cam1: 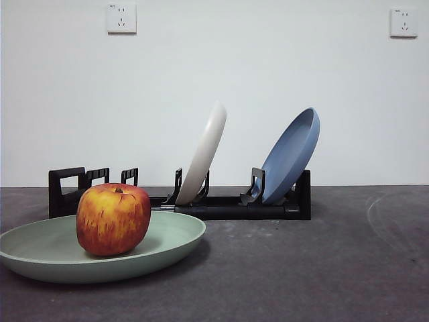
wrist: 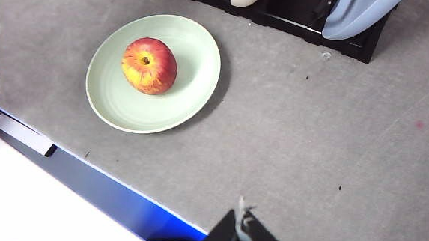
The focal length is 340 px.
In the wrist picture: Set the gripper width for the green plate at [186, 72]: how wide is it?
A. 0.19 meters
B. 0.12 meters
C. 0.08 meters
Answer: A
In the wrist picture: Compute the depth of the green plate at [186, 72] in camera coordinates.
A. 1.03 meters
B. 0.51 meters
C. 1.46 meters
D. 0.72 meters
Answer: B
